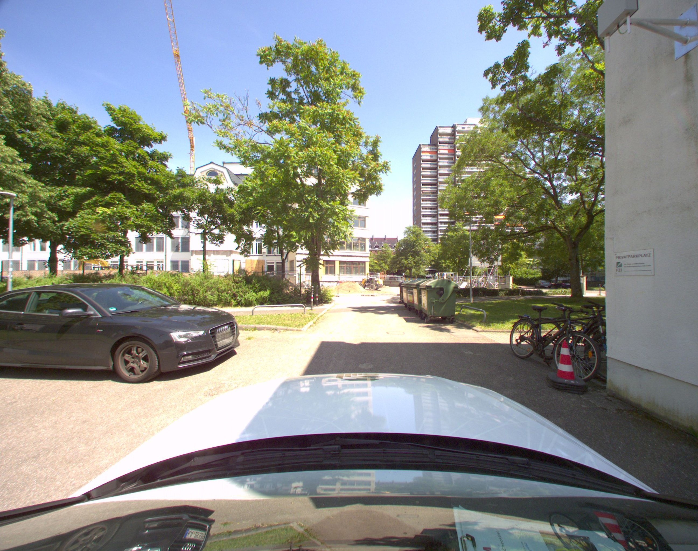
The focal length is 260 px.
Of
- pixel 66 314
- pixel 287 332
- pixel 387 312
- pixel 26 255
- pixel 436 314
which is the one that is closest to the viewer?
pixel 66 314

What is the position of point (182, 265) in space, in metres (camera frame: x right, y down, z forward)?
(-30.81, -1.47, 46.96)

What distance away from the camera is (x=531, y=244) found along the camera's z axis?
19.7 m

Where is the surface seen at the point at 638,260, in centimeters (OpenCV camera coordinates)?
(320, -15, 294)

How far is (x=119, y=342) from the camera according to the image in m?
3.82

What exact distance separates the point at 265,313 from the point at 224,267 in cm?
3739

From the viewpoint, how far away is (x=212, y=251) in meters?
43.5

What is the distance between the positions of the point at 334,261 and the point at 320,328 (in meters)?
37.0

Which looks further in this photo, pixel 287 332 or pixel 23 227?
pixel 23 227

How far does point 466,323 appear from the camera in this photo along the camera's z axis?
26.8 ft

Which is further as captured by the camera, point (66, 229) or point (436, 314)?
point (66, 229)

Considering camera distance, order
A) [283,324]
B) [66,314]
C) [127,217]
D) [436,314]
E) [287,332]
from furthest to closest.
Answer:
[127,217]
[436,314]
[283,324]
[287,332]
[66,314]

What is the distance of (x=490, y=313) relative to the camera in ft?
32.9

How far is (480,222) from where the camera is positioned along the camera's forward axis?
69.8 feet

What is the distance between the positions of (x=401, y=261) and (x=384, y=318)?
46.1 m

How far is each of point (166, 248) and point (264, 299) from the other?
44668 mm

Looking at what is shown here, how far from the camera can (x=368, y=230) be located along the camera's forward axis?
46950 mm

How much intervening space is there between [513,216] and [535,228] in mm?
1580

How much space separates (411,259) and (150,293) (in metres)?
51.5

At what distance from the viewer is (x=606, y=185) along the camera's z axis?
10.9 ft

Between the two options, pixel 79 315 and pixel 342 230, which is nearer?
pixel 79 315

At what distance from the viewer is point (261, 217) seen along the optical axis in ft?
47.9

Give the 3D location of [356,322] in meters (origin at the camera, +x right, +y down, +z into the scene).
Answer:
(0.09, 1.59, 8.72)
